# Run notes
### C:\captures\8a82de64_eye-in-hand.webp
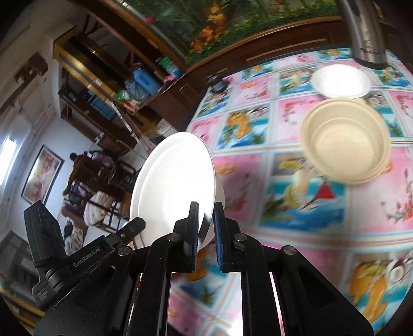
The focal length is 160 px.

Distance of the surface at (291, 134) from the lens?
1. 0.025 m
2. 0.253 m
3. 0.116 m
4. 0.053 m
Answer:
2
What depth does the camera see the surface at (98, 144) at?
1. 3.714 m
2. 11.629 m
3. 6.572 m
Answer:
1
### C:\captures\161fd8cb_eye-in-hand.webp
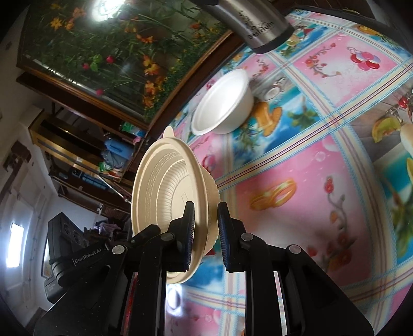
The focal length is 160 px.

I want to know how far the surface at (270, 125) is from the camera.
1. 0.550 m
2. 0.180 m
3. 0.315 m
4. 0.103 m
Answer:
2
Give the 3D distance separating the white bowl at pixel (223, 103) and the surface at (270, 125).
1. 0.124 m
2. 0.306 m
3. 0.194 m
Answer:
1
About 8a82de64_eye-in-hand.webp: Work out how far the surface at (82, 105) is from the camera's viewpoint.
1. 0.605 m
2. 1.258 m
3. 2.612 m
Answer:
3
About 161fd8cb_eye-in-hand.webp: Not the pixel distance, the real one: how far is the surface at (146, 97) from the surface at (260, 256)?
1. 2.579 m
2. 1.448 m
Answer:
2
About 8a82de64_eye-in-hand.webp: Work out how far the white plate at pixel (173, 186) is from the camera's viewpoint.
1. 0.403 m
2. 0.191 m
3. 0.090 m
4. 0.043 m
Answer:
2
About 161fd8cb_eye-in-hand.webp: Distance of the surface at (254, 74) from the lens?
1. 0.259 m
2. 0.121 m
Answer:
1
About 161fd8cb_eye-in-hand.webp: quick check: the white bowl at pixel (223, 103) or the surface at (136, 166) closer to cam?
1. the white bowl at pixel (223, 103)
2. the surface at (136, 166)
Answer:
1
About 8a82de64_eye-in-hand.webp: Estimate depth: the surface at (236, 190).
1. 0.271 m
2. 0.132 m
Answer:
1
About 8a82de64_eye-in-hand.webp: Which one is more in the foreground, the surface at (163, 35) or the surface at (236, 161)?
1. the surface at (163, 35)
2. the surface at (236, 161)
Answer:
2
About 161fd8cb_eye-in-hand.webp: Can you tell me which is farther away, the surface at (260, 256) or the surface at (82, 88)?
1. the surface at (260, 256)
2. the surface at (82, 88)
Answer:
2
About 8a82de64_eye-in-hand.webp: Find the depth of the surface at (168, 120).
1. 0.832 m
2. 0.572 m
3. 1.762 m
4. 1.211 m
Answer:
3
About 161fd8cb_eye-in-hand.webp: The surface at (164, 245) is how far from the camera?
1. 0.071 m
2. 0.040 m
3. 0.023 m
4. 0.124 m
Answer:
1
